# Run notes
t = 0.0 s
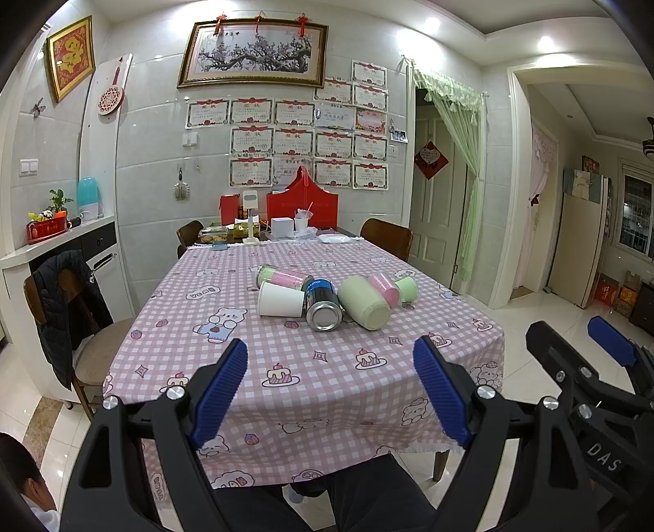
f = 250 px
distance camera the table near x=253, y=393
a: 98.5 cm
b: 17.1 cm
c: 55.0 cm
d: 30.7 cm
d

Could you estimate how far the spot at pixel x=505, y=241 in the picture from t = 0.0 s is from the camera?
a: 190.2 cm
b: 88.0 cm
a

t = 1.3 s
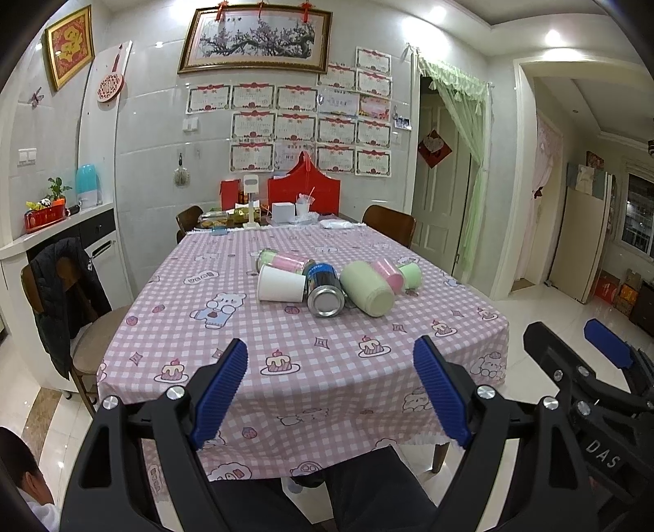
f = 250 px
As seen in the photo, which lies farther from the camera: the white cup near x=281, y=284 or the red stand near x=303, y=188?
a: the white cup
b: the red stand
b

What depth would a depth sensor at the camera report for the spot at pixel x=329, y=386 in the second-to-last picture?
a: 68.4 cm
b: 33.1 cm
b

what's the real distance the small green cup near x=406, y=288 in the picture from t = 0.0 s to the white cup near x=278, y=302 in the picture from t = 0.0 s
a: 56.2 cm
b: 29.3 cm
b

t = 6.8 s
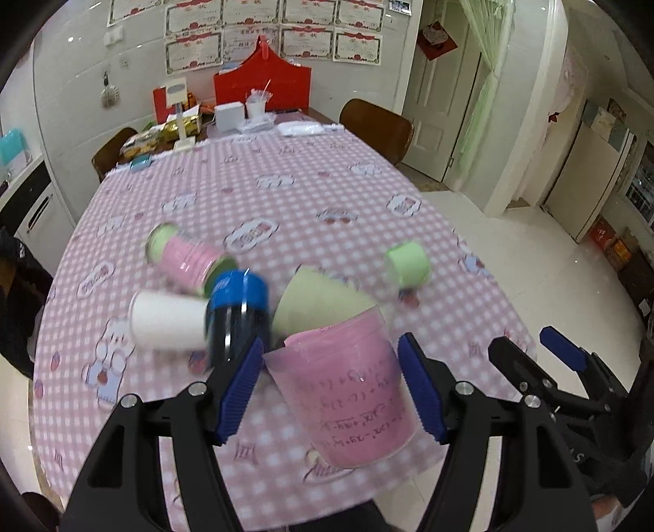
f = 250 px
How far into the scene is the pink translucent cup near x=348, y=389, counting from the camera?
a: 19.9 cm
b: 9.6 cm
b

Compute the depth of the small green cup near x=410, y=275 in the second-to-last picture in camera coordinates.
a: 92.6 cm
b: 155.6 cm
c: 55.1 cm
c

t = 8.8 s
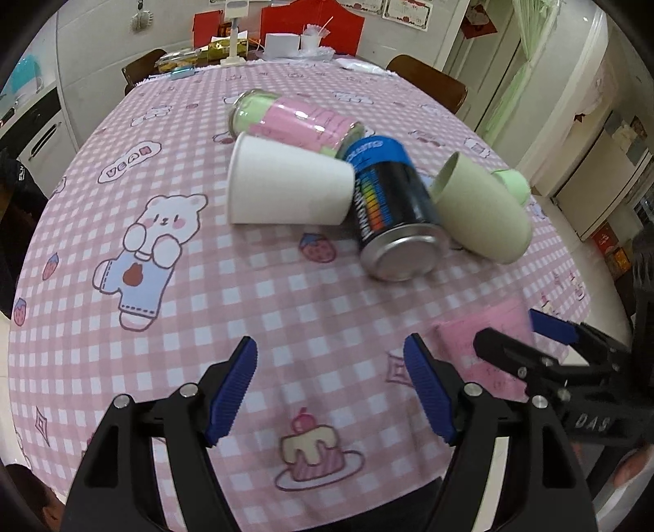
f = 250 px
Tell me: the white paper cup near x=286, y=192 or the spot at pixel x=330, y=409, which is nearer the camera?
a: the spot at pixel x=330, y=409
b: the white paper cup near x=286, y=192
a

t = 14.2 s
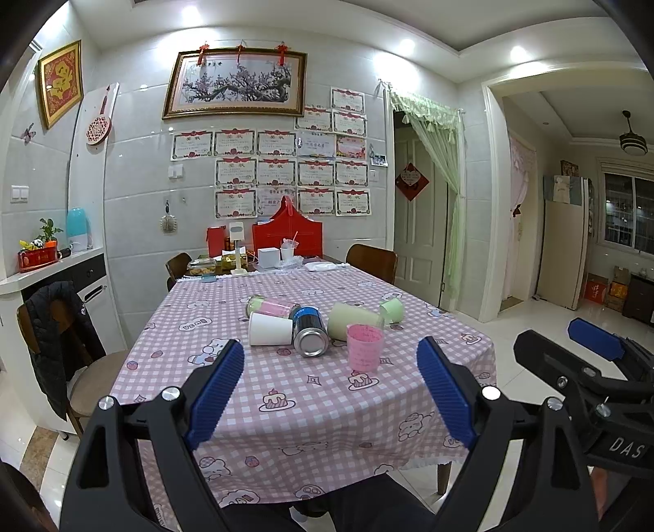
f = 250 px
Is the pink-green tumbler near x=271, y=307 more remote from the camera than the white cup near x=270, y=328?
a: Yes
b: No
a

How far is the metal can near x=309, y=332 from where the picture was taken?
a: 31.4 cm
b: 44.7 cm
b

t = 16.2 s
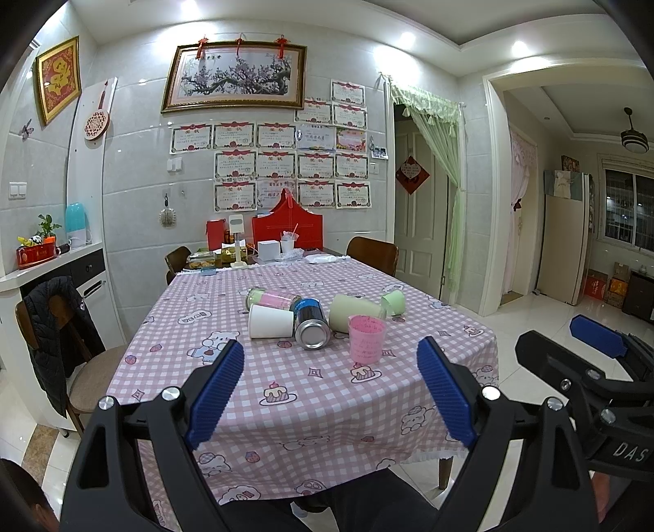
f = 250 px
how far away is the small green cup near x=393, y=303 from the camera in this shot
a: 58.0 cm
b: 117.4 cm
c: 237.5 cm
a

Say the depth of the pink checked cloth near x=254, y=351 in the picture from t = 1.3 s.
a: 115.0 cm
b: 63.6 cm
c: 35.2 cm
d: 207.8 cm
c

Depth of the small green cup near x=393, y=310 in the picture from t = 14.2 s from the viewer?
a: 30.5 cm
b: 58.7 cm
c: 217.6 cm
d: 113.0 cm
b

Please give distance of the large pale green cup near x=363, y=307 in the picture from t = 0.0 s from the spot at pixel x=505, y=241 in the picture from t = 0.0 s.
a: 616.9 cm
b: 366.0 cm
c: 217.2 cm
c

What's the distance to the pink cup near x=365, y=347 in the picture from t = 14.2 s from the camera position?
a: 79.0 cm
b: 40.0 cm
b

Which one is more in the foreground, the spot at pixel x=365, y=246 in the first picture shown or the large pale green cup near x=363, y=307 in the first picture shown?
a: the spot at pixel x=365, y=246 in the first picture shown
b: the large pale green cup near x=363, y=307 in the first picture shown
b

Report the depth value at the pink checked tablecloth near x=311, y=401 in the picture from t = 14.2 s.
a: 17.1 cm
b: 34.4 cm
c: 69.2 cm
b

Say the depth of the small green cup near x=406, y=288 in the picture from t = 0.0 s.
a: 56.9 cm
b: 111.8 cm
a

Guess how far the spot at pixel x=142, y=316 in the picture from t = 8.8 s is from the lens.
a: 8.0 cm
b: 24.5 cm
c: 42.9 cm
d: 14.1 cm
d

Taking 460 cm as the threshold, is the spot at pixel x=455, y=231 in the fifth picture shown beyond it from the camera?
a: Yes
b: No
b

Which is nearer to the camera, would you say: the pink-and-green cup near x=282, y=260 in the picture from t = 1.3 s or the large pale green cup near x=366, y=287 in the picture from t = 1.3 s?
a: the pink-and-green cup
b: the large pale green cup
b

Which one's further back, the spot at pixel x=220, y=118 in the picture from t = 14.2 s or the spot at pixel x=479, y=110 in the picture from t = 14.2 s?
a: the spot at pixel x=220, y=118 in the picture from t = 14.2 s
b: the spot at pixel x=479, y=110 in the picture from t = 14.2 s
b

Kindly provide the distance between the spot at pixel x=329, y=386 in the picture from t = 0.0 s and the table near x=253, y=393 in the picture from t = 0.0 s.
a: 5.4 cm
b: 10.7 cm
b

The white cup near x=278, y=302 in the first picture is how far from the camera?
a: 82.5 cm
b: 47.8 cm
b

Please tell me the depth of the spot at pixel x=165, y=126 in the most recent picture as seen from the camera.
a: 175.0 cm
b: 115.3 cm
b

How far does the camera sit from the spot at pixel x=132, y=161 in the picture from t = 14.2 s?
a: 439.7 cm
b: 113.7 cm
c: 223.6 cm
b

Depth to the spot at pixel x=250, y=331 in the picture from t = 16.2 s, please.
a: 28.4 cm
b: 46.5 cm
b

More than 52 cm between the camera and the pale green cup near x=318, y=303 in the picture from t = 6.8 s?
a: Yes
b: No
b

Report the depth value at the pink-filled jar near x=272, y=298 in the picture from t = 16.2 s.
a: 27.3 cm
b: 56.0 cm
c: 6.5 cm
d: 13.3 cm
b

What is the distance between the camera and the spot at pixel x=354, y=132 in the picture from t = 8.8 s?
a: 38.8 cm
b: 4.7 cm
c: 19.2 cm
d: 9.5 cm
c

